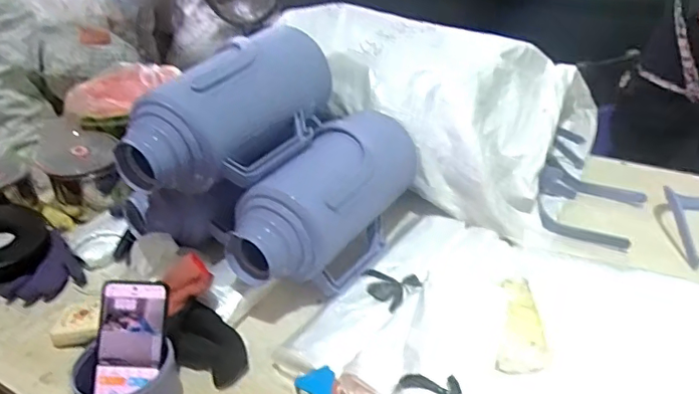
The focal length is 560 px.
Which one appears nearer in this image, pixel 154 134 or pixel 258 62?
pixel 154 134

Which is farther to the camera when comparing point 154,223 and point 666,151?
point 666,151

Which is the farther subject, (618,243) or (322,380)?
(618,243)

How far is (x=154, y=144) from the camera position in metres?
0.710

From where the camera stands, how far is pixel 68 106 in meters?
1.098

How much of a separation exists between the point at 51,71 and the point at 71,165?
5.273 ft

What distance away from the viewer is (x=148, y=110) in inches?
29.54

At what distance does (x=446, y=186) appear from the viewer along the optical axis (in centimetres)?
95.6

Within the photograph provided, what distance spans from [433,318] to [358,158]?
0.846 feet

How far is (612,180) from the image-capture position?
104.9 centimetres

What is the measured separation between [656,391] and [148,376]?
57.1 centimetres

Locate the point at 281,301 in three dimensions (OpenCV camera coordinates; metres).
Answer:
(-0.105, 0.162, 0.875)

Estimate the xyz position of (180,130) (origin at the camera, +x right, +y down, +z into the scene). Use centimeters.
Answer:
(-21.9, -8.6, 72.8)

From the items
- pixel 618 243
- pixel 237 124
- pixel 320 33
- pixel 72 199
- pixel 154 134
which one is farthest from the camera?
pixel 320 33

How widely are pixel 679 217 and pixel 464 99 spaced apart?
0.391m

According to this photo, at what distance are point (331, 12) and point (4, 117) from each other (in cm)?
165.4

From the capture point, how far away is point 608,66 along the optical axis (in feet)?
5.195

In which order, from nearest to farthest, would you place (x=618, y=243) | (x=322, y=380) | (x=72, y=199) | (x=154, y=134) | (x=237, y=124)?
(x=322, y=380) → (x=154, y=134) → (x=237, y=124) → (x=618, y=243) → (x=72, y=199)

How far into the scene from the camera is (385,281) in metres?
0.799

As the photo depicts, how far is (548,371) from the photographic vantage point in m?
0.657

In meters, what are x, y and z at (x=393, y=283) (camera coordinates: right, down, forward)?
(0.062, 0.122, 0.792)

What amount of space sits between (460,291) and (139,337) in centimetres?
40.5

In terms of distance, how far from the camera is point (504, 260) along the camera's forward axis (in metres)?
0.825
